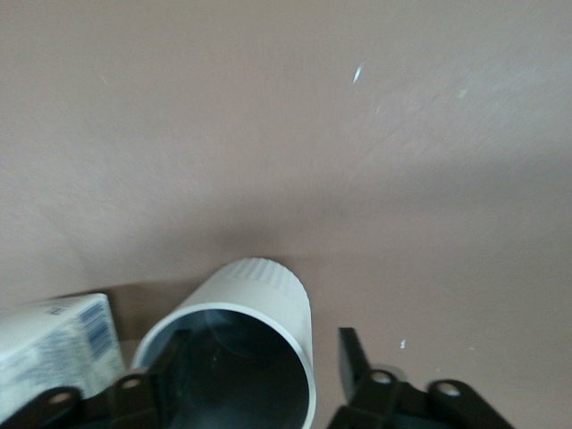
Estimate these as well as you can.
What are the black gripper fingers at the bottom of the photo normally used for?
Grasping and holding objects
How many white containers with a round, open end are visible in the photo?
There is one such container.
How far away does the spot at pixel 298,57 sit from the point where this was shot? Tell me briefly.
About 8.6 inches.
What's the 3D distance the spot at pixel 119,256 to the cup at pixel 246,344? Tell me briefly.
4.3 inches
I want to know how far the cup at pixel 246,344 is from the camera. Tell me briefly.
Approximately 8.8 inches.
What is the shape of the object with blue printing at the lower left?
Box-like, with flat sides
